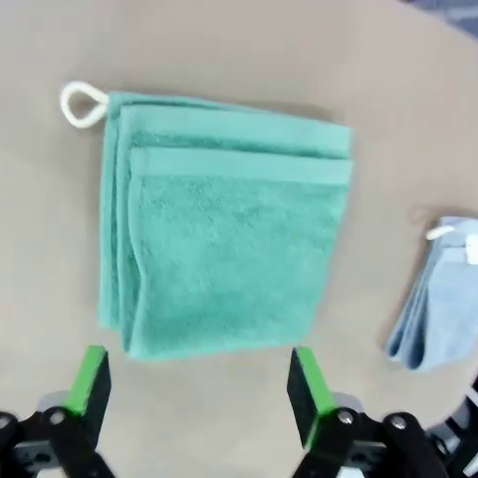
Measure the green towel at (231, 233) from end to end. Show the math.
Physical size ~ 17.3 cm
Endpoints: (100, 223), (334, 242)
Size in pixels = sqrt((334 - 100)**2 + (242 - 223)**2) = 235 px
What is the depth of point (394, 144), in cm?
27.0
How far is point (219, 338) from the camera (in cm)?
27.2
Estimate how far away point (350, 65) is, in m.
0.234
